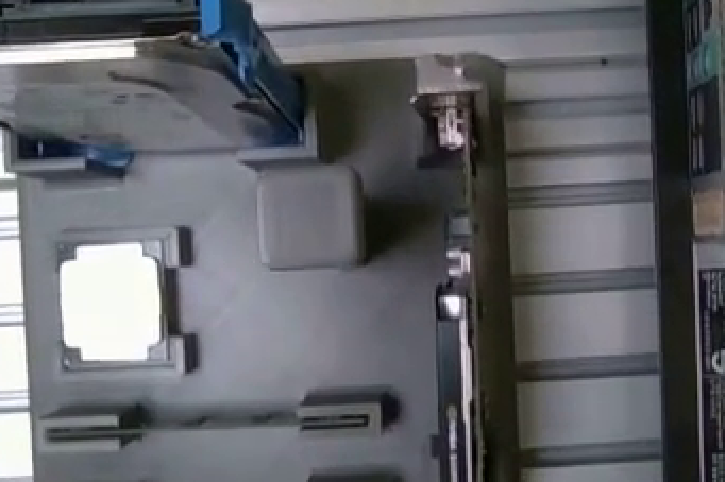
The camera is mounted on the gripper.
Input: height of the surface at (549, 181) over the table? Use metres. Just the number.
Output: 0.000
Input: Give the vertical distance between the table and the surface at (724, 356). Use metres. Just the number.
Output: 0.020
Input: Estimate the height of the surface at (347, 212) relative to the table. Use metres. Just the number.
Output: 0.145
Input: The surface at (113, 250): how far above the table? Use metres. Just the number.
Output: 0.021
